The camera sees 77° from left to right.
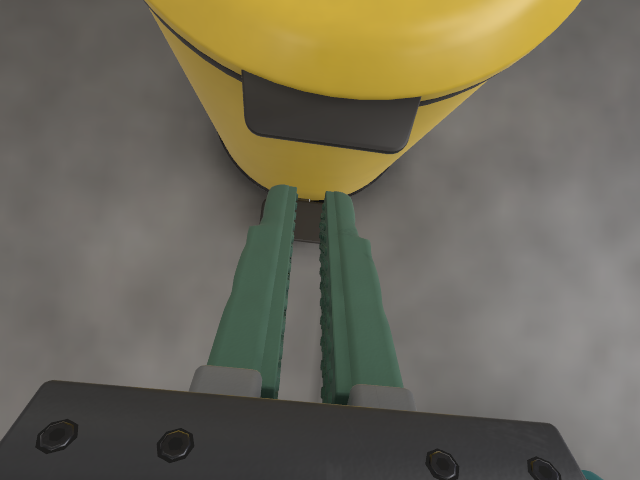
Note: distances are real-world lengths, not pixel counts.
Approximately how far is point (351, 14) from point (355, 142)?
0.048m

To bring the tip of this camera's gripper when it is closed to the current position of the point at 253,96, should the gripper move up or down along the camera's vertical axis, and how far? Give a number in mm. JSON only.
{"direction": "up", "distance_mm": 46}

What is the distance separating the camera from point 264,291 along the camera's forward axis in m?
0.100

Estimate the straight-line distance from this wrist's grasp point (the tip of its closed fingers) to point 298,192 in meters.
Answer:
0.282

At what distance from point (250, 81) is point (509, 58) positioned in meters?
0.112

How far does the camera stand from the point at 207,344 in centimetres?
50.6

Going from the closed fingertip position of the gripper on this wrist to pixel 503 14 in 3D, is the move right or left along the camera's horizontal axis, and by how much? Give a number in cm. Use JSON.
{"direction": "right", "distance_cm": 7.8}

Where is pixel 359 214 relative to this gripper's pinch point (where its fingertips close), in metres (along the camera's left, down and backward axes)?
(-0.057, -0.020, -0.361)

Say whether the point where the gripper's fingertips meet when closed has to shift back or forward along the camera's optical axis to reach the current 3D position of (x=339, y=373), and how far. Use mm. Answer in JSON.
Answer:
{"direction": "back", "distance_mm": 86}

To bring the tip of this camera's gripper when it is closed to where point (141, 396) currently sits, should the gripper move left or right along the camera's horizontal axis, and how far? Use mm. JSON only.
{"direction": "left", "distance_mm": 22}

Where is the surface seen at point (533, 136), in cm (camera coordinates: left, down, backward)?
(-29.7, -14.4, -55.4)

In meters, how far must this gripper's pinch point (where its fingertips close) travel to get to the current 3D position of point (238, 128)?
0.139

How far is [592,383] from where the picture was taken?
1.794 feet

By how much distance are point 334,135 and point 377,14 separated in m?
0.047

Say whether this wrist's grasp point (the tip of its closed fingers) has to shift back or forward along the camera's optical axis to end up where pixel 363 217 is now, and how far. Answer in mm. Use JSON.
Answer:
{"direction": "forward", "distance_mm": 362}

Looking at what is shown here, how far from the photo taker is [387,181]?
53.4 cm

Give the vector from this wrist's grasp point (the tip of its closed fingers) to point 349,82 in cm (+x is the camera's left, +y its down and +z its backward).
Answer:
(-1.7, -5.1, 0.4)

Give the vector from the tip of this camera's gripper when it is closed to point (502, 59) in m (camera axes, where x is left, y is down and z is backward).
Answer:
(-0.083, -0.064, -0.004)

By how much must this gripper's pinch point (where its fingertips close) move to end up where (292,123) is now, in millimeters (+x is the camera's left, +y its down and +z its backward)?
(7, -35, 1)

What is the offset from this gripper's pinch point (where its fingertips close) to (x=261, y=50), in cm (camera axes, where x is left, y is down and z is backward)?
(1.9, -6.2, 0.9)
